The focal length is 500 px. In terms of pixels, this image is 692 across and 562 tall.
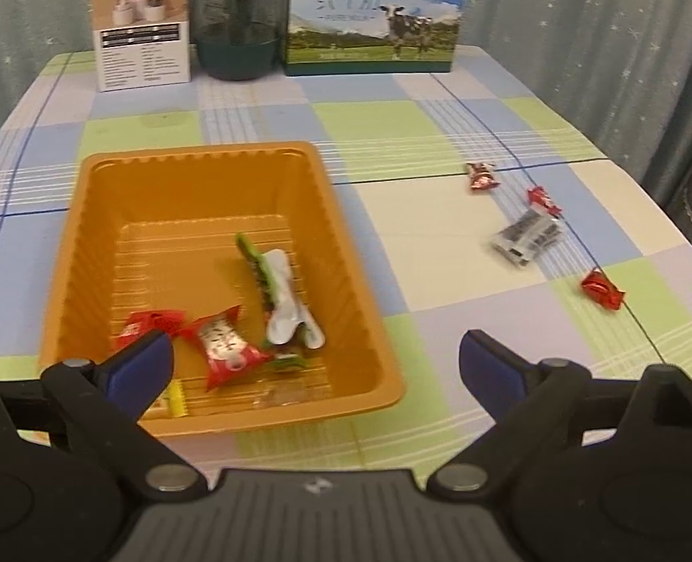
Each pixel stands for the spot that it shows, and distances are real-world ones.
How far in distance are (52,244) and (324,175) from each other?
0.857 ft

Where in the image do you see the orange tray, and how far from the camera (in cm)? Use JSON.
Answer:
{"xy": [78, 260], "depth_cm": 32.3}

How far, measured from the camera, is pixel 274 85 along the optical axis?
648 mm

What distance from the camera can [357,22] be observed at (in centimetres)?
64.4

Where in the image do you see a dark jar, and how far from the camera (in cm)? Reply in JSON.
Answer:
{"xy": [237, 20], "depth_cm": 58.2}

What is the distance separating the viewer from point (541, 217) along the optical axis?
480 millimetres

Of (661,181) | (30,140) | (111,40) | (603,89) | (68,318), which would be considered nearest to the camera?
(68,318)

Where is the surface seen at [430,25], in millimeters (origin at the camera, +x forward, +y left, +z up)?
(676, -134, 384)

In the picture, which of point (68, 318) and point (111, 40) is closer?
point (68, 318)

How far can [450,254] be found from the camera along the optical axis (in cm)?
45.8

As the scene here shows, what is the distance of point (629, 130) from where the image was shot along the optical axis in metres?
1.191

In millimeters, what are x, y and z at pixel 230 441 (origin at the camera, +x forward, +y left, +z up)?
(308, 74, -107)

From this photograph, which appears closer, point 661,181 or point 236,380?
point 236,380

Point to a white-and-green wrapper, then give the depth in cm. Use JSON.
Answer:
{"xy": [280, 291], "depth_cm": 36.8}

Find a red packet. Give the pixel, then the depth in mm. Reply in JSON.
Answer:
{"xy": [224, 344], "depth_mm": 327}

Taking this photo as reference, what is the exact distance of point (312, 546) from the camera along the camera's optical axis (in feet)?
0.172

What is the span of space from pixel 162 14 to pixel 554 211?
549mm

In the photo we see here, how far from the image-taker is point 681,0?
35.73 inches

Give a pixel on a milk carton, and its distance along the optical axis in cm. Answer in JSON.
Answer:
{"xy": [369, 2], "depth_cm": 62.6}

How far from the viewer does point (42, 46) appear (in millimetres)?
711

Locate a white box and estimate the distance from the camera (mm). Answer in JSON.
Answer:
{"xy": [140, 18], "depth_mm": 545}

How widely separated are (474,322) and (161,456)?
1.193ft

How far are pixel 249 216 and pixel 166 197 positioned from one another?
3.14 inches
